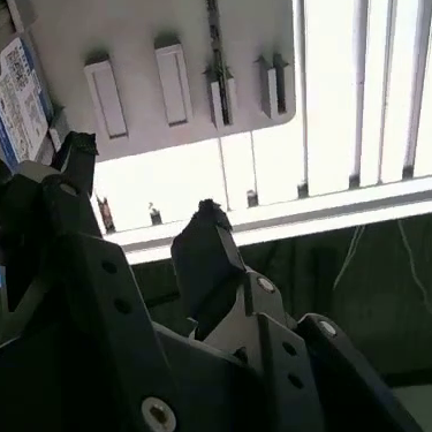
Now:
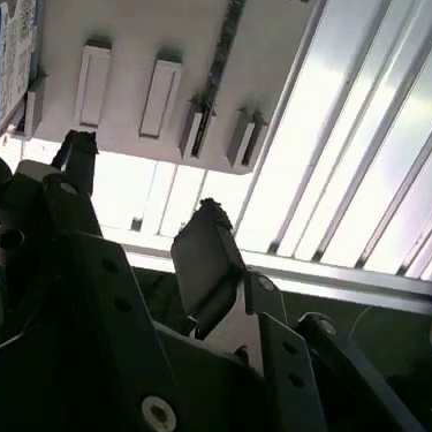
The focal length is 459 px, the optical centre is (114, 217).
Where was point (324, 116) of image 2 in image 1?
[351, 29]
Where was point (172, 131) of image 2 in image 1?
[200, 109]
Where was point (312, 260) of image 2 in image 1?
[404, 179]
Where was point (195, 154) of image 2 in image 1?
[228, 122]
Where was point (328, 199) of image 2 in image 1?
[394, 110]
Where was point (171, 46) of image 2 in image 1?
[165, 31]
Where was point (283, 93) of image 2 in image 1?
[297, 25]
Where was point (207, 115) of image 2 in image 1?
[223, 80]
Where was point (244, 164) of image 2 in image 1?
[282, 111]
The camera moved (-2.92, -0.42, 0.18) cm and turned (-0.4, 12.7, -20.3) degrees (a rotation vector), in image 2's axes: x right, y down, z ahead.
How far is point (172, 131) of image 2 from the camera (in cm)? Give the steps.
Same point in image 1: (200, 109)
Lens distortion: small
Without the rotation = (200, 109) rotated by (0.4, -12.7, 20.3) degrees = (131, 126)
Shift in x = 131 - 172 = -41 px
Pixels from centre = 131 - 114 = 17 px
Depth = (focal length × move right - pixels from centre × move ahead) / shift = (459 × (-2.92) - 17 × 0.18) / (-41) = (-1340.28 - 3.06) / (-41) = -1343.34 / (-41) = 32.8 cm
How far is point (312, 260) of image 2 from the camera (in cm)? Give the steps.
Same point in image 1: (404, 179)
Lens distortion: too large to triangulate
Estimated depth ≈ 39.8 cm
